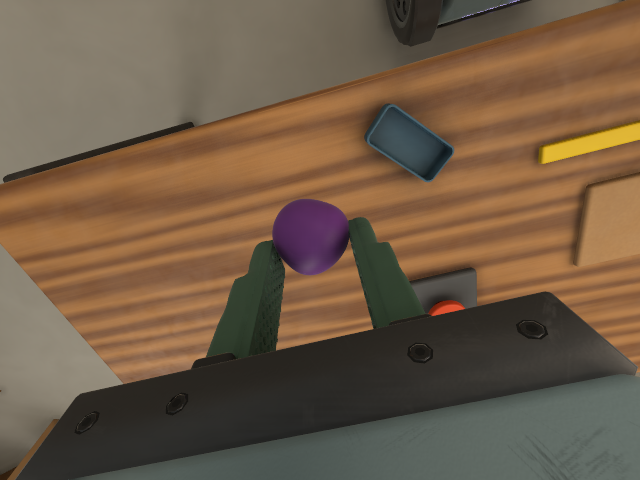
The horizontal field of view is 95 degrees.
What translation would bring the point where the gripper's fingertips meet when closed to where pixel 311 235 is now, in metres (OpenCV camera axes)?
(-0.001, -0.005, -0.024)

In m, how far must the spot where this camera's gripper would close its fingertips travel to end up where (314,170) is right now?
0.321

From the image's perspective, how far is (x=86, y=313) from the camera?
0.570 meters

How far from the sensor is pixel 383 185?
46.8cm

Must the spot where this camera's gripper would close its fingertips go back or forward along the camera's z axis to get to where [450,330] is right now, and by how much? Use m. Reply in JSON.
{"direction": "back", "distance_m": 0.094}

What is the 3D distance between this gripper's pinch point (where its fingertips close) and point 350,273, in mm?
401

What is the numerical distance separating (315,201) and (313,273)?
1.34 inches

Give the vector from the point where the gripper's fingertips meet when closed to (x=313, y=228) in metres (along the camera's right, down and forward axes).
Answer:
(0.000, -0.008, -0.024)

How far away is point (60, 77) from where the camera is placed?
3.519 ft

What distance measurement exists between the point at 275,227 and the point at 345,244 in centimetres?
3.4

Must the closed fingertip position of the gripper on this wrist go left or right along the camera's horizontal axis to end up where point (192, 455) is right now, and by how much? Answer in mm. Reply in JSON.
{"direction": "left", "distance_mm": 19}

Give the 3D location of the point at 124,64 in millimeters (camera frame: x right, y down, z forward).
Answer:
(-705, -633, 1060)

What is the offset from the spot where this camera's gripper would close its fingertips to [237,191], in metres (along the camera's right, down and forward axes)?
(-0.128, -0.080, 0.313)

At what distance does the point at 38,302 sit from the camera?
60.41 inches

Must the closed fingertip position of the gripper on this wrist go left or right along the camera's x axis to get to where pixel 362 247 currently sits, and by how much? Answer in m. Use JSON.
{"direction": "right", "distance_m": 0.020}

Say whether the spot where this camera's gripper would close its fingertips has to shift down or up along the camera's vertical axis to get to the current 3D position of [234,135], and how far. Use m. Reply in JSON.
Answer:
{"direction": "up", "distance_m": 0.155}

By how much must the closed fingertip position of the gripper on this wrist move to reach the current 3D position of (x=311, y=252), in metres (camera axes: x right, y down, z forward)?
(-0.001, 0.002, -0.023)

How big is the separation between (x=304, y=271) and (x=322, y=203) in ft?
0.108

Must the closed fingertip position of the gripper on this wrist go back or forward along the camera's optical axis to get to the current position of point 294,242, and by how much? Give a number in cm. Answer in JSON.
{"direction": "back", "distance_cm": 2.1}

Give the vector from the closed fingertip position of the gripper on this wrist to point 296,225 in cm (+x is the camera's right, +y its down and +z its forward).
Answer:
(-0.8, -1.0, -2.1)
